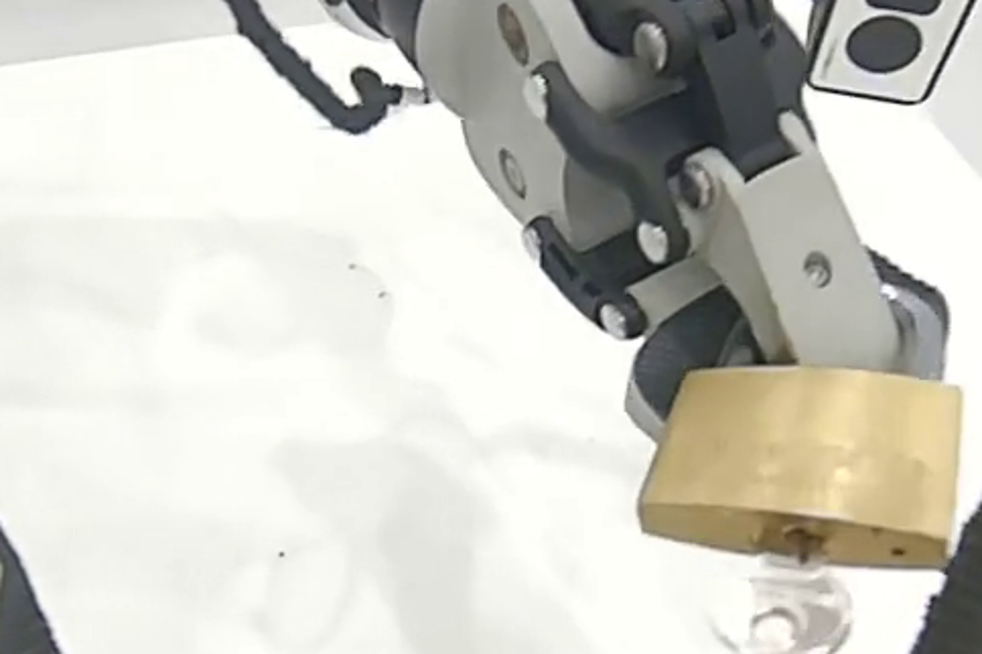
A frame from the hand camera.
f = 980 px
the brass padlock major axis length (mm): 45
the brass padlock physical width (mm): 30
